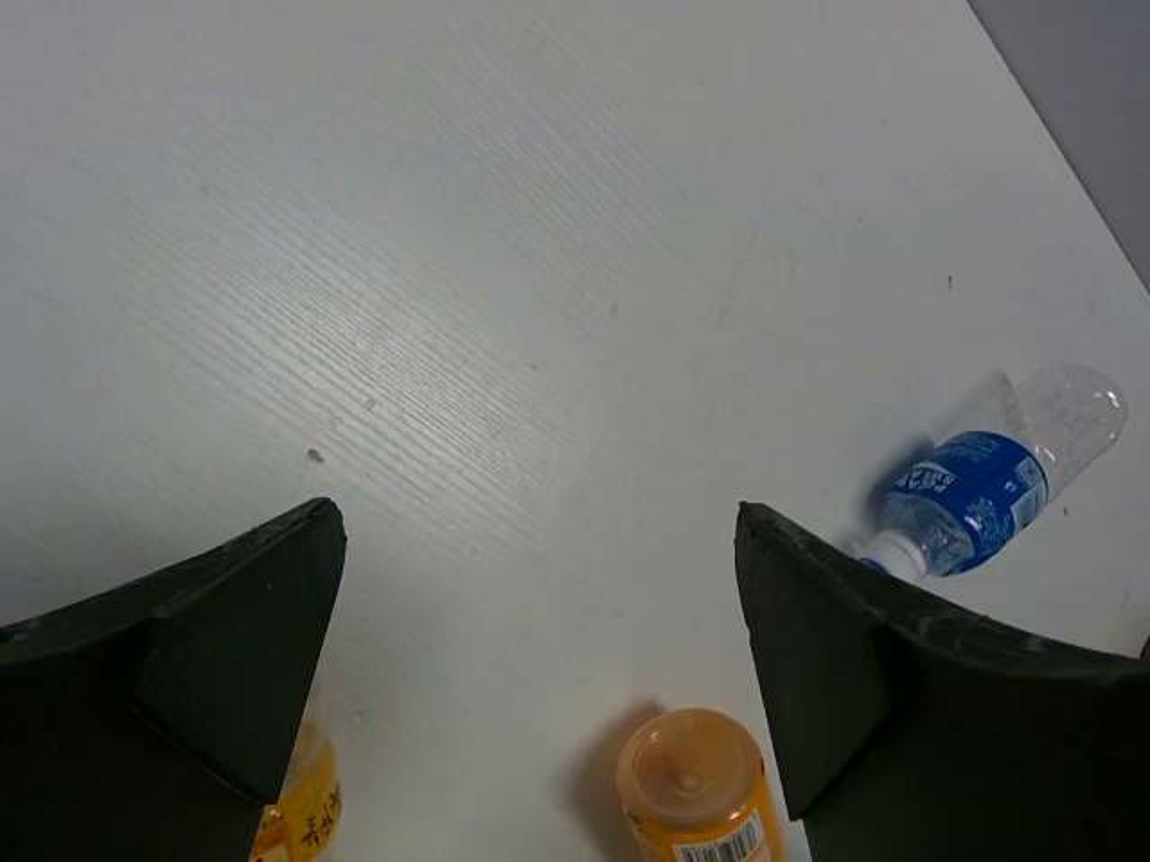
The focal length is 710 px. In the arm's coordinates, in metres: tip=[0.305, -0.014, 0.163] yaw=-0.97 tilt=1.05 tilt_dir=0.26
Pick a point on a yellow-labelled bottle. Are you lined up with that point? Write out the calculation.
Yellow-labelled bottle: pixel (297, 826)
Spot straight below the gripper: (360, 501)
Offset right in the picture ~ -0.030 m
Offset up in the picture ~ -0.100 m
Picture right, in the arm's axes = (cos(yaw), sin(yaw)) = (cos(-0.97), sin(-0.97)) = (0.565, -0.825)
Picture up, in the arm's axes = (-sin(yaw), cos(yaw)) = (0.825, 0.565)
Move = offset right * picture right + offset up * picture up = -0.030 * (0.565, -0.825) + (-0.100) * (0.825, 0.565) = (-0.099, -0.032) m
Target = tip + move = (0.305, -0.014) + (-0.099, -0.032) = (0.206, -0.046) m
Length of the move = sqrt((-0.099)**2 + (-0.032)**2) = 0.104 m
Lined up (within 0.02 m)? 0.104 >= 0.02, so no
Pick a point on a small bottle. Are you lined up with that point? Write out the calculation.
Small bottle: pixel (964, 501)
Spot straight below the gripper: (360, 501)
Offset right in the picture ~ 0.300 m
Offset up in the picture ~ -0.002 m
Picture right, in the arm's axes = (cos(yaw), sin(yaw)) = (cos(-0.97), sin(-0.97)) = (0.565, -0.825)
Picture up, in the arm's axes = (-sin(yaw), cos(yaw)) = (0.825, 0.565)
Move = offset right * picture right + offset up * picture up = 0.300 * (0.565, -0.825) + (-0.002) * (0.825, 0.565) = (0.168, -0.249) m
Target = tip + move = (0.305, -0.014) + (0.168, -0.249) = (0.473, -0.263) m
Length of the move = sqrt(0.168**2 + (-0.249)**2) = 0.300 m
Lined up (within 0.02 m)? 0.300 >= 0.02, so no
